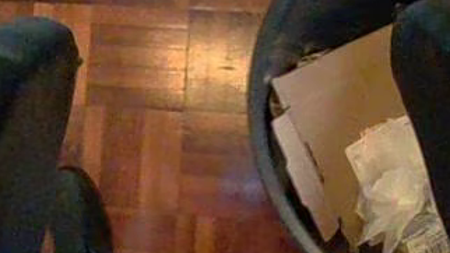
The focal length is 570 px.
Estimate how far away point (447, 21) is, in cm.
8.5
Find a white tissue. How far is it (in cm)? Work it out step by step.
Position in the image: (385, 157)
Edge pixels: (373, 127), (401, 239)
Size in pixels = √((401 - 373)² + (239 - 127)²) = 115 px
True size ≈ 9.8 cm
Distance from the camera = focal length · true size / size in pixels = 570 · 9.8 / 115 = 48.6 cm
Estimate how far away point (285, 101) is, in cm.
47.7
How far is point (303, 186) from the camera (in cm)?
45.3
